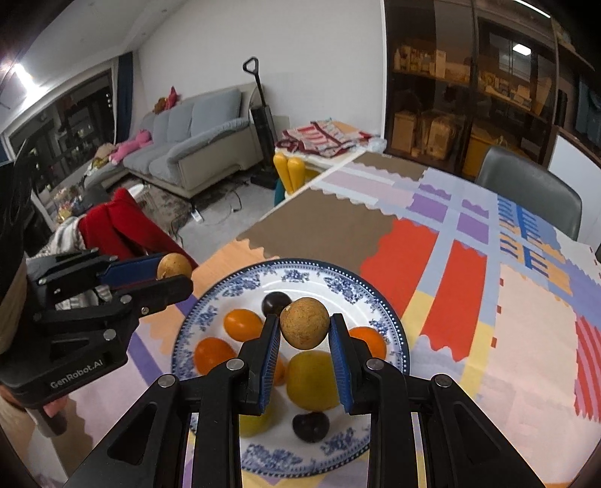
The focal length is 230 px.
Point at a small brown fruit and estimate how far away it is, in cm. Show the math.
Position in the image: (305, 319)
Endpoints: (284, 338), (326, 309)
Span in pixels = sqrt((326 - 284)^2 + (338 - 309)^2) = 51 px
True span: about 2.5 cm
Distance = focal length * true span / span in pixels = 230 * 2.5 / 51 = 11.3 cm
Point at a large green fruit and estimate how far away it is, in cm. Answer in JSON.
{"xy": [311, 390], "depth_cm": 13.6}
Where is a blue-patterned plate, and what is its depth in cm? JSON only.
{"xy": [274, 453], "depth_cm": 12.8}
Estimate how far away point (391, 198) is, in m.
0.369
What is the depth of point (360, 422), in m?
0.143
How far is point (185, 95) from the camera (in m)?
2.110
